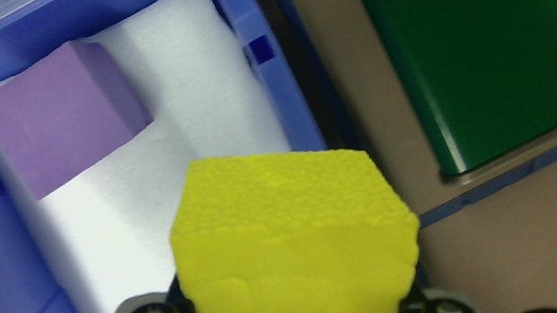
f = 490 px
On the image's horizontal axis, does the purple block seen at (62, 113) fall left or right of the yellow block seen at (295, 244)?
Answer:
left
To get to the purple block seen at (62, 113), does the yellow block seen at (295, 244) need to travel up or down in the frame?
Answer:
up
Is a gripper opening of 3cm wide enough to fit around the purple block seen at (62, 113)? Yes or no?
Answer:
No.
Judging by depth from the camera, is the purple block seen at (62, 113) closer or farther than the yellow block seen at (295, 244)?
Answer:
farther
